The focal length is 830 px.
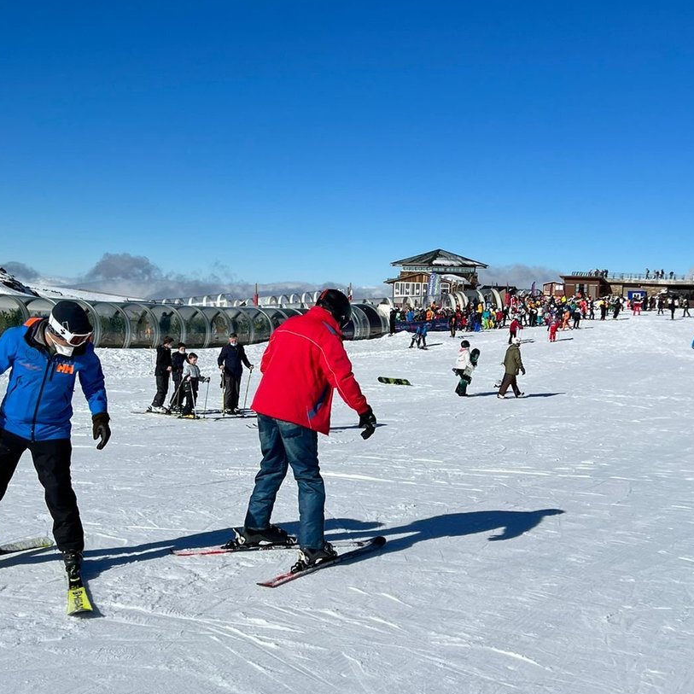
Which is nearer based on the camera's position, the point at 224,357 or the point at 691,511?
the point at 691,511

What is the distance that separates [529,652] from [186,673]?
1.57 meters

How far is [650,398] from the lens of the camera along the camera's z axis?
20.2 meters

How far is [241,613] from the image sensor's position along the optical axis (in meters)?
4.17

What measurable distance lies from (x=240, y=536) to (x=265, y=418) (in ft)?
3.03

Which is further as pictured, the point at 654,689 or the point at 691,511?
the point at 691,511

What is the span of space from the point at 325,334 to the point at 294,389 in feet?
1.24

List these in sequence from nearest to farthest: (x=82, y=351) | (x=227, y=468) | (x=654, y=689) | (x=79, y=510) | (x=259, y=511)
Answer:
1. (x=654, y=689)
2. (x=82, y=351)
3. (x=259, y=511)
4. (x=79, y=510)
5. (x=227, y=468)

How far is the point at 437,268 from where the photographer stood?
254ft

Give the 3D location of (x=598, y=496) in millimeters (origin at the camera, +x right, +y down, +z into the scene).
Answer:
(2387, 1421, 8109)

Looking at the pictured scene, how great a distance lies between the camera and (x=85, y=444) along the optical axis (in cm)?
1077

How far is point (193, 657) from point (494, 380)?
71.8 ft

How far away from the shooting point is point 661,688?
11.7 feet

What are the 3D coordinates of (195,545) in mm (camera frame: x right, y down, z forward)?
(-1002, 1318, 5449)

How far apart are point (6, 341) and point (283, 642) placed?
7.27 ft

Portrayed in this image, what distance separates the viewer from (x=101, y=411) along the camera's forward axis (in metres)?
4.56

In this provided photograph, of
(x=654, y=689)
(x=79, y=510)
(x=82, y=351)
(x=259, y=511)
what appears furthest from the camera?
(x=79, y=510)

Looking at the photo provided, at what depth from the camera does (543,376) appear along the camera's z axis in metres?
26.7

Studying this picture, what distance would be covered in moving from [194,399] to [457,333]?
1209 inches

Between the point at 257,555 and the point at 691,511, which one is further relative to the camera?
the point at 691,511

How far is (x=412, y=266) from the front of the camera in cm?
7840

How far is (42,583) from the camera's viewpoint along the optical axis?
14.7 feet

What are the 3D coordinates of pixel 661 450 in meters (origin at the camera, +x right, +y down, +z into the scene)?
(4.30, 1.41, 11.73)
